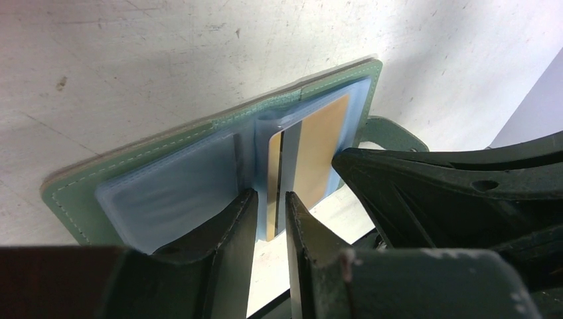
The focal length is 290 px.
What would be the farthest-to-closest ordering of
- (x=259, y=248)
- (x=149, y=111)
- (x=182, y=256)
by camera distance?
(x=259, y=248), (x=149, y=111), (x=182, y=256)

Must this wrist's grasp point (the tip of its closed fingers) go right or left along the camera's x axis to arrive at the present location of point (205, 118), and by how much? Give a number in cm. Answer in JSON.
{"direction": "left", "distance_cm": 2.4}

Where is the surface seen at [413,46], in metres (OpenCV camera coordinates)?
(0.082, -0.071, 0.174)

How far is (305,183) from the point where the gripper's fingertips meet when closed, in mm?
33

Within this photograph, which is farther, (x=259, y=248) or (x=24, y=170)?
(x=259, y=248)

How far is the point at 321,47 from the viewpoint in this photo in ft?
0.417

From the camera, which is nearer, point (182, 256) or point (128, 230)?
point (182, 256)

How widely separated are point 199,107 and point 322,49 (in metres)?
0.062

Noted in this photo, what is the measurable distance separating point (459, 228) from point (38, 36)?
174 mm

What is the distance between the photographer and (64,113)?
0.263ft

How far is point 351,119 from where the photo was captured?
0.170 m

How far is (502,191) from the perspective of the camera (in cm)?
11.7

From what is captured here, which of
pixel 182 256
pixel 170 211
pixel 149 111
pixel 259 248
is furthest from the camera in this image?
pixel 259 248

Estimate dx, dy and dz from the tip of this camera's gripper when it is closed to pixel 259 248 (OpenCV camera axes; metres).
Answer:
(-0.010, 0.045, 0.058)

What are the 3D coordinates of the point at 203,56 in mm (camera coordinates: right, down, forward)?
(-26, -36, 96)

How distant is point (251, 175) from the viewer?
0.145 metres

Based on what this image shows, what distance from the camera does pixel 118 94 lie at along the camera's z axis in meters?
0.086

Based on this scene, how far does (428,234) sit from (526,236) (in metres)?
0.042

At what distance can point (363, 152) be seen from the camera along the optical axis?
0.169m

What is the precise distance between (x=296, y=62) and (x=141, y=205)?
0.085m

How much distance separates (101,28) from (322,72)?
93mm

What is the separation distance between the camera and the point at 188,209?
127mm

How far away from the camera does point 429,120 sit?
0.272 metres

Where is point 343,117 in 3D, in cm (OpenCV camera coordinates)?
(3.6, -2.6, 16.3)

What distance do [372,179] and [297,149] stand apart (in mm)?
49

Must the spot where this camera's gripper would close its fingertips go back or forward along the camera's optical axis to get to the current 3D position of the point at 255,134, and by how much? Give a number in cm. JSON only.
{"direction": "back", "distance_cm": 1.9}

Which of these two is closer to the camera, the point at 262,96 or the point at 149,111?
the point at 149,111
